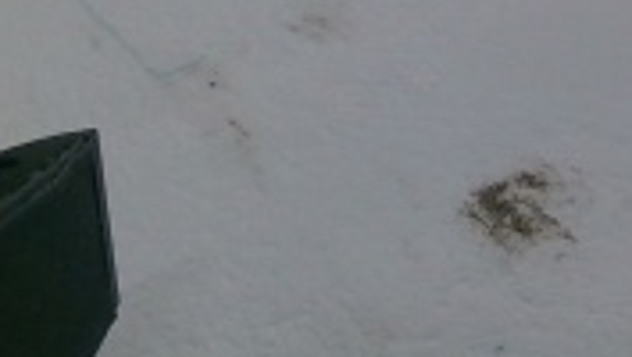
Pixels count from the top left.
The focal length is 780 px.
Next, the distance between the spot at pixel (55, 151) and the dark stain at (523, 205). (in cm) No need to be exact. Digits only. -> 11
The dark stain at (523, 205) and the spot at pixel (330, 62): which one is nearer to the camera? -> dark stain at (523, 205)
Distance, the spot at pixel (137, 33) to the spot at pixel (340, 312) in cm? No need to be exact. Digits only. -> 9
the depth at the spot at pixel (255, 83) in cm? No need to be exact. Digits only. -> 19
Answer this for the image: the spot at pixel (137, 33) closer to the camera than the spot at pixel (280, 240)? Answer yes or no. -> No
